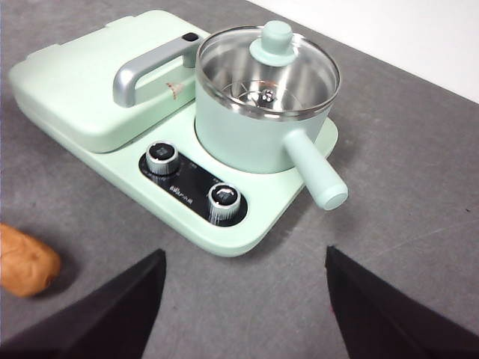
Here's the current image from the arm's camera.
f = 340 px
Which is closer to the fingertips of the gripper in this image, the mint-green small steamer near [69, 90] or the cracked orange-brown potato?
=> cracked orange-brown potato
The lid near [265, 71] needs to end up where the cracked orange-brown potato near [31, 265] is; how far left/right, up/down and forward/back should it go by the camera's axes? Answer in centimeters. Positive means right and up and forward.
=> -21.3, -20.2, -9.4
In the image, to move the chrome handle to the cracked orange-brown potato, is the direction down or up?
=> down
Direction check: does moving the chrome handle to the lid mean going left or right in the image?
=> right
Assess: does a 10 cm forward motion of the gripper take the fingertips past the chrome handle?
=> nope
